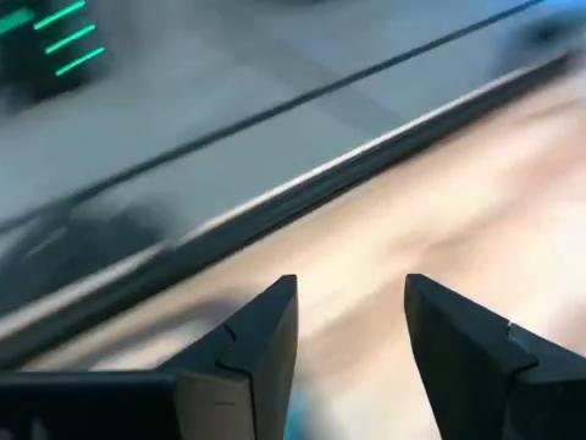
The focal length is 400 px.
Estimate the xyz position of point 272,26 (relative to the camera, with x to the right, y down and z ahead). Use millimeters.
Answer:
(-128, -1275, 2619)

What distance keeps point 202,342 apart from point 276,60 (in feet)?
8.004

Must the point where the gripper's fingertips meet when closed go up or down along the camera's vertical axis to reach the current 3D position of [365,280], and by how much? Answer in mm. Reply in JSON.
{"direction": "down", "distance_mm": 25}

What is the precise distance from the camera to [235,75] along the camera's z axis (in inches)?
87.56

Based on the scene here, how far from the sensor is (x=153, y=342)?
270mm

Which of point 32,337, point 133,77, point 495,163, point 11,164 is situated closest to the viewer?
point 32,337

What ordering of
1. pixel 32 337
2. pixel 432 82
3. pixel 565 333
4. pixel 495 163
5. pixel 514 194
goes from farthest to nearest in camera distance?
pixel 432 82 → pixel 495 163 → pixel 514 194 → pixel 32 337 → pixel 565 333

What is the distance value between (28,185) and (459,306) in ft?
6.643

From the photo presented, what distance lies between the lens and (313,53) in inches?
92.39

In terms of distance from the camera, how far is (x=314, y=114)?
1.968 metres

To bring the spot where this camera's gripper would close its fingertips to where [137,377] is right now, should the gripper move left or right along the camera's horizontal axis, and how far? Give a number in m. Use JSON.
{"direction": "left", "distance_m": 0.031}

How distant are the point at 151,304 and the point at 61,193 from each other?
1.647 metres

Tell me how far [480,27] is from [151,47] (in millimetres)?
2093

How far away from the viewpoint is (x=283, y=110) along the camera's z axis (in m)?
2.009

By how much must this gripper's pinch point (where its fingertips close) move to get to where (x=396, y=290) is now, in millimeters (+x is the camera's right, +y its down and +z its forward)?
(59, 31, 174)

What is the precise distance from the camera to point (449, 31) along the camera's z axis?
242.6cm

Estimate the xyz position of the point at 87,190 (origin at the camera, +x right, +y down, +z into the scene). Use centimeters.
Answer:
(-86.1, -12.6, 171.0)

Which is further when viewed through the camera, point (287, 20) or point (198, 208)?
point (287, 20)

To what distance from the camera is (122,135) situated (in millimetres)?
1924

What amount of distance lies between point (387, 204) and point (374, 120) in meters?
1.655

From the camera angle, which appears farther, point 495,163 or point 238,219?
point 495,163

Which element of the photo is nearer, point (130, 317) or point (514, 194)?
point (130, 317)

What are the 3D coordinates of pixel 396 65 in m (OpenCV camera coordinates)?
(0.588, -0.876, 2.213)

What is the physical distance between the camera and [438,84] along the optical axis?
208.9 centimetres

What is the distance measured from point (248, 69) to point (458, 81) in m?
1.167

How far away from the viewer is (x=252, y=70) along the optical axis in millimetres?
2255

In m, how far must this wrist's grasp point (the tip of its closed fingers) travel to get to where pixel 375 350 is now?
0.164
